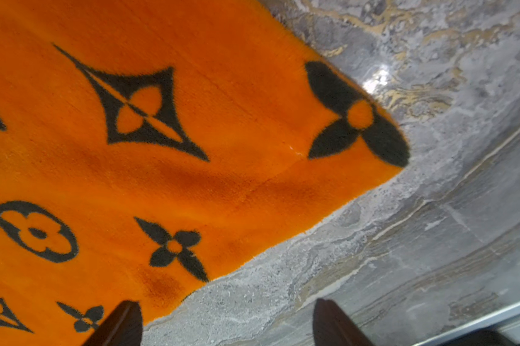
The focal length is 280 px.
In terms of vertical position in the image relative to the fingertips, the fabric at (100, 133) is further up.
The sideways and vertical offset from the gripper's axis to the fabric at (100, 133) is 71 mm to the left and 34 mm up.
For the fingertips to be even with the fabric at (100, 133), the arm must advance 73 mm.
